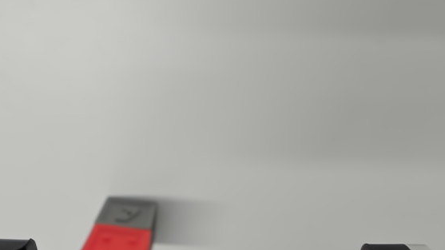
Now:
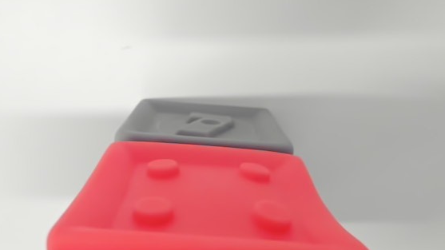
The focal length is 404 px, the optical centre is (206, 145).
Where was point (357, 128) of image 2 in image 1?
[191, 210]
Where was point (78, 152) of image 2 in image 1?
[82, 215]
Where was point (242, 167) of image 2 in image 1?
[128, 239]
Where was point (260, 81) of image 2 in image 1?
[153, 192]
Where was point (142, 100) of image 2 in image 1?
[107, 197]
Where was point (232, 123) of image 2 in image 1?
[139, 211]
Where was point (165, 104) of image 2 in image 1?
[116, 199]
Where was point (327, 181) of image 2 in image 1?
[181, 229]
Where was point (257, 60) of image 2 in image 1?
[151, 185]
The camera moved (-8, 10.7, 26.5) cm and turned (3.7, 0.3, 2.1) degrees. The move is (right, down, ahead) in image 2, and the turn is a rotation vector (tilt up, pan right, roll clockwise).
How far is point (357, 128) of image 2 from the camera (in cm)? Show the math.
Same point in image 1: (191, 210)
Lens distortion: small
Corrected for the turn = (191, 210) rotated by (-3.7, -0.3, -2.1) degrees = (192, 238)
Parallax in x = 192 - 357 = -165 px
Pixels from centre = 192 - 206 = -14 px
Depth = (focal length * move right - pixels from centre * move ahead) / parallax = (404 * (-8) - (-14) * 26.5) / (-165) = (-3232 - (-371)) / (-165) = -2861 / (-165) = 17.3 cm
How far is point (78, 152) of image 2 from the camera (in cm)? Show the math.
Same point in image 1: (82, 215)
Lens distortion: small
Corrected for the turn = (82, 215) rotated by (-3.7, -0.3, -2.1) degrees = (81, 247)
Parallax in y = 247 - 152 = 95 px
Pixels from centre = 247 - 145 = 102 px
Depth = (focal length * move down - pixels from centre * move ahead) / parallax = (404 * 10.7 - 102 * 26.5) / 95 = (4322.8 - 2703) / 95 = 1619.8 / 95 = 17.1 cm
